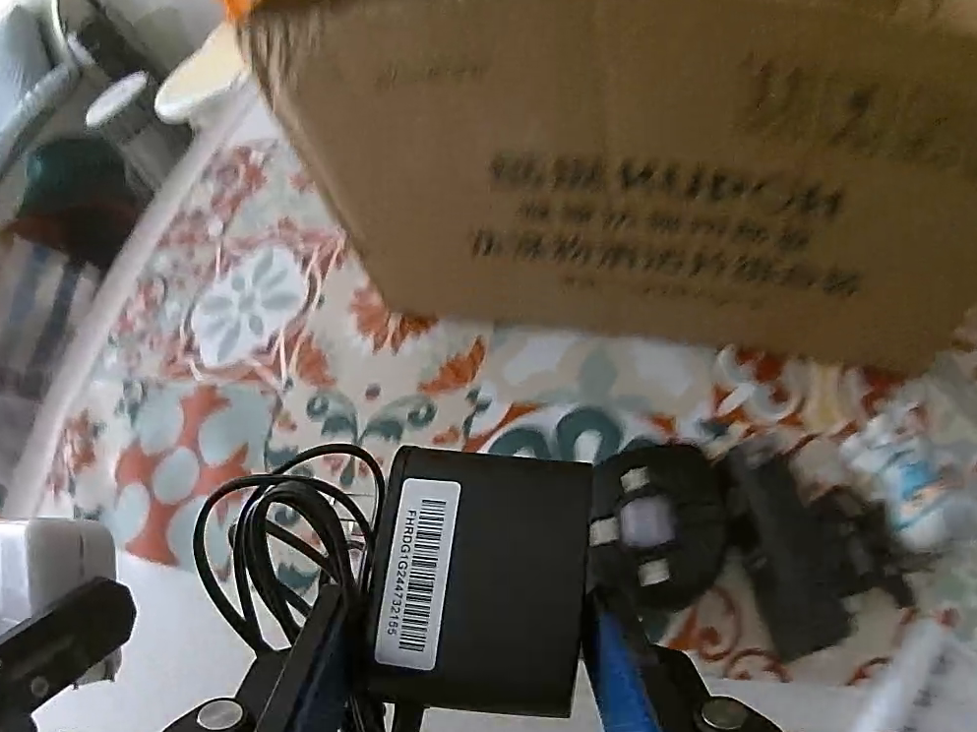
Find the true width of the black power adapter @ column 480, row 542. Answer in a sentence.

To grasp the black power adapter @ column 480, row 542, the gripper must open about 0.040m.

